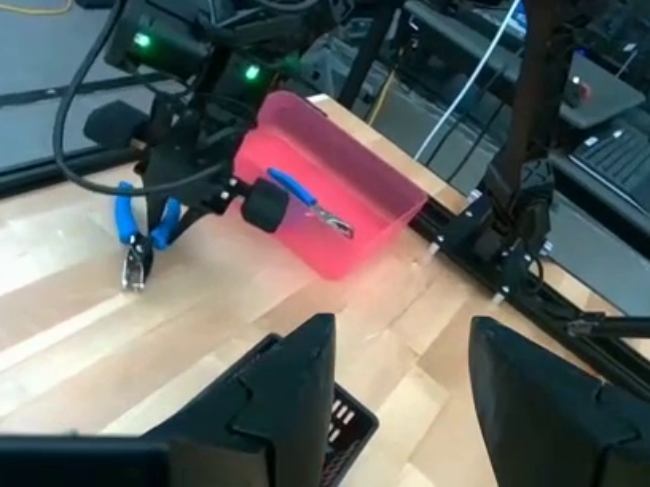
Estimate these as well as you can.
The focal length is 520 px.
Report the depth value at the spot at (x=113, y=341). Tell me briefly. In camera coordinates, the spot at (x=113, y=341) has a depth of 43.3 cm.
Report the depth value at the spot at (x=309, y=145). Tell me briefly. In camera coordinates, the spot at (x=309, y=145) has a depth of 74.7 cm.
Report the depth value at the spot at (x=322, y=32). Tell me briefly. In camera coordinates, the spot at (x=322, y=32) has a depth of 40.3 cm.
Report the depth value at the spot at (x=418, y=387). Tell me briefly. In camera coordinates, the spot at (x=418, y=387) has a depth of 52.1 cm.
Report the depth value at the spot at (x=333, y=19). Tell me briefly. In camera coordinates, the spot at (x=333, y=19) has a depth of 40.1 cm.
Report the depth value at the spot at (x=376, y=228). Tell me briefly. In camera coordinates, the spot at (x=376, y=228) has a depth of 68.7 cm.
